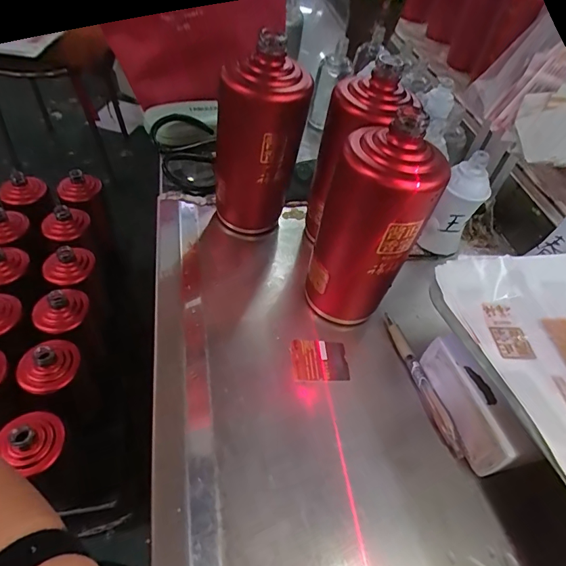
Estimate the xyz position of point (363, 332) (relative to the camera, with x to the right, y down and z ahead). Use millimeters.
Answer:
(80, 50, 415)

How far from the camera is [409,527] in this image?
0.292 m

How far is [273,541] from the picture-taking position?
277 mm

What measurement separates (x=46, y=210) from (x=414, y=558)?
72.4 cm

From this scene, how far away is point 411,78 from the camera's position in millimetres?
601

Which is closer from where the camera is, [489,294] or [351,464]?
[351,464]

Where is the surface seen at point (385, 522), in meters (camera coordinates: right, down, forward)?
(0.072, 0.168, 0.291)

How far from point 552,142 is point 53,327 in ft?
2.092

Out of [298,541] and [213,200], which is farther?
[213,200]

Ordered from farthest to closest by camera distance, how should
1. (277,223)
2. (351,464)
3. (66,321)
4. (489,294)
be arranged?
(66,321)
(277,223)
(489,294)
(351,464)

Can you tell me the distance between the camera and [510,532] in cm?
29.8

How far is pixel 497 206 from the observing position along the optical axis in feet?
1.878

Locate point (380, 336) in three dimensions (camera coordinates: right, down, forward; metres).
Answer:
(0.098, 0.054, 0.418)

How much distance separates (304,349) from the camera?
1.243ft

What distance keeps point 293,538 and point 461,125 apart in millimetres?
477

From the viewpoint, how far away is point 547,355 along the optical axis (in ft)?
1.150

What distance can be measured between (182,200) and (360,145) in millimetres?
234

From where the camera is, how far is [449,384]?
346 millimetres

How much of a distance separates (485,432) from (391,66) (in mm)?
307

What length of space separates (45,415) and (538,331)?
0.553 meters

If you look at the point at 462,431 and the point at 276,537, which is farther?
the point at 462,431

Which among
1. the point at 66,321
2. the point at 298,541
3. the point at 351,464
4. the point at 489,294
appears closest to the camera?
the point at 298,541

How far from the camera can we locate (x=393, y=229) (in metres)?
0.310
